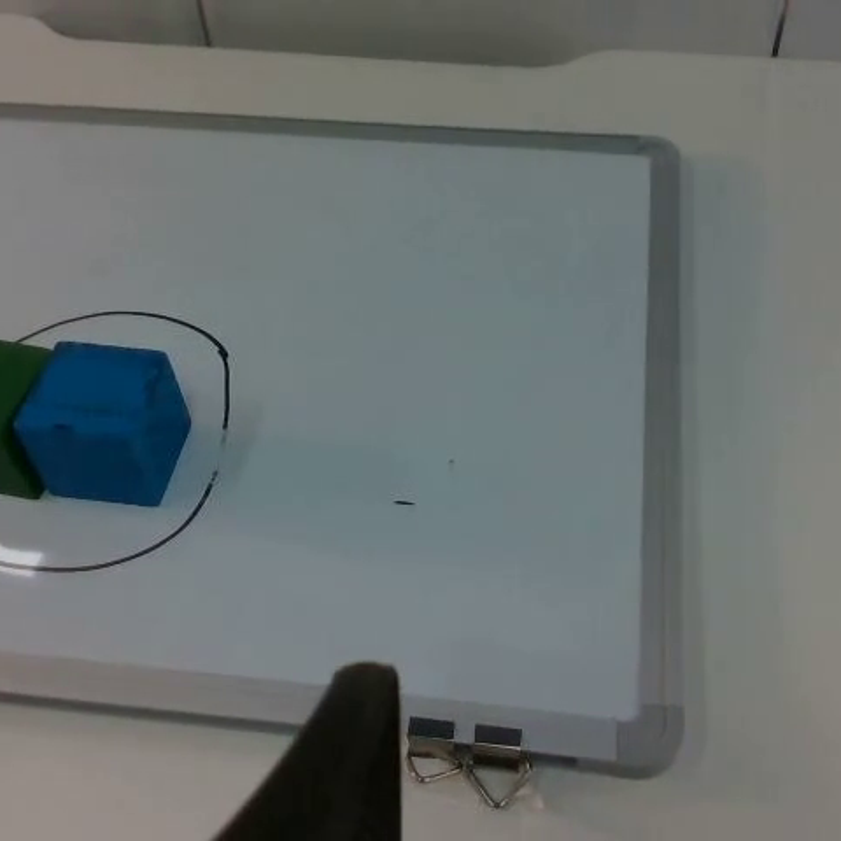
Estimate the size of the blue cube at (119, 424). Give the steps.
Actual span ≈ 7.3 cm
Endpoints: (19, 414), (188, 432)
Span in the image = √((188 − 19)² + (432 − 414)²) = 170 px
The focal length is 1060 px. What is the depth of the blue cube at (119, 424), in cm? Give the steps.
Distance = focal length × actual span ÷ span in the image = 1060 × 7.3 ÷ 170 = 45.5 cm
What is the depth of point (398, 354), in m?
0.52
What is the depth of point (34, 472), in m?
0.46
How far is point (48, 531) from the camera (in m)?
0.46
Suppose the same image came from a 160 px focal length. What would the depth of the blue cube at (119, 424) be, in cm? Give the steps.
Distance = focal length × actual span ÷ span in the image = 160 × 7.3 ÷ 170 = 6.9 cm
